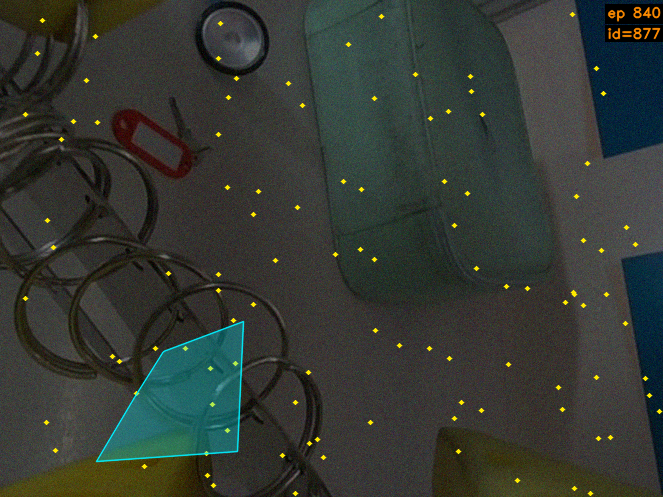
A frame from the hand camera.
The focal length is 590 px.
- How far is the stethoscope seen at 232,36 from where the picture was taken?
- 35.9 centimetres
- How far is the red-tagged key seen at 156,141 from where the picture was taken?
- 30.7 centimetres
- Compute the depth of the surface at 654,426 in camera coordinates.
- 58.5 centimetres
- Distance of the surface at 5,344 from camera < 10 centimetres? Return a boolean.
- false
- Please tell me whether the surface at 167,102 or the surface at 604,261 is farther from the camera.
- the surface at 604,261
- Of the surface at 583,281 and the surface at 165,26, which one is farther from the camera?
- the surface at 583,281
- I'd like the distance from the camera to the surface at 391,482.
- 42.5 centimetres
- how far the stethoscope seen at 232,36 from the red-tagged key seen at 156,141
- 9.6 centimetres
